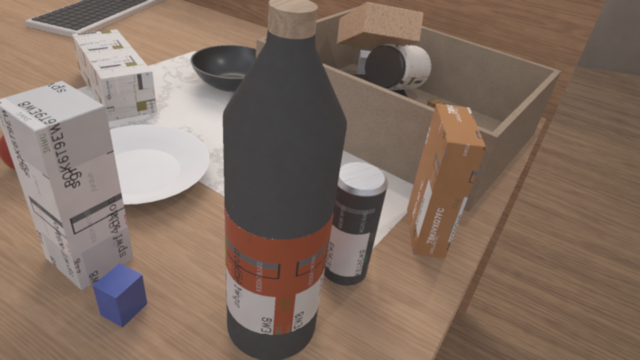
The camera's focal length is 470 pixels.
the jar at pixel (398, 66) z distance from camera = 780 mm.
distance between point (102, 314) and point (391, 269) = 307 mm.
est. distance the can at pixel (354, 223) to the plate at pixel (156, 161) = 335 mm.
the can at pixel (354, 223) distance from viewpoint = 461 mm.
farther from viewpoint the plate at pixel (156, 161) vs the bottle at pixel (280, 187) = The plate.
